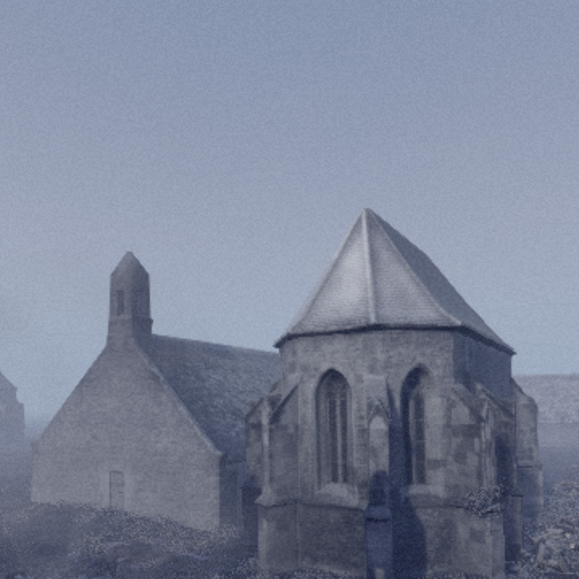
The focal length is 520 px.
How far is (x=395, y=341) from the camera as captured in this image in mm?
15183

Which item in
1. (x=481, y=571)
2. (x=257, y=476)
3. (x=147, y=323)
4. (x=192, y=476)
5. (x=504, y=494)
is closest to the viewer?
(x=481, y=571)

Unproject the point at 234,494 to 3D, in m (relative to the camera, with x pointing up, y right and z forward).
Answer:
(-9.02, -2.40, 21.28)

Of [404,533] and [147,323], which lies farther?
[147,323]

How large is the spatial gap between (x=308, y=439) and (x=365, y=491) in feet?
7.56

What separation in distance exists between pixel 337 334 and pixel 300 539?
21.0 feet

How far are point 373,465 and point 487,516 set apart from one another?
3661 millimetres

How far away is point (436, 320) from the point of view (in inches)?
625

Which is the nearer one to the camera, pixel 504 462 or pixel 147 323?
pixel 504 462

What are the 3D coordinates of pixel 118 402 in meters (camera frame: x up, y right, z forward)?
(-5.80, -8.58, 25.12)

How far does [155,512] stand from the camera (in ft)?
73.3

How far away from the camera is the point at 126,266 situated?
26.7m

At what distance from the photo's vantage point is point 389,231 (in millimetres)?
19621

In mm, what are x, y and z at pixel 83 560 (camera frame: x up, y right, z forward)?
(-9115, -6933, 15883)

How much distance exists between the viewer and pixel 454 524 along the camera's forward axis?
14.4 meters

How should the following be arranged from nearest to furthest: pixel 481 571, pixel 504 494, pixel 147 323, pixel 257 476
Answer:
1. pixel 481 571
2. pixel 504 494
3. pixel 257 476
4. pixel 147 323

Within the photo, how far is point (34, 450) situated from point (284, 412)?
19.4m

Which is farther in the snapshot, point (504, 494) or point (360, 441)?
point (504, 494)

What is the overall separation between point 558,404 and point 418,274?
2209 inches

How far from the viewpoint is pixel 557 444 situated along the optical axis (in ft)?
199

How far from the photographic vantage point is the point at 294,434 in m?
15.6

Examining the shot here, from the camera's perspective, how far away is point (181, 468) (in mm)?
21866

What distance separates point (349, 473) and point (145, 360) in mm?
13129
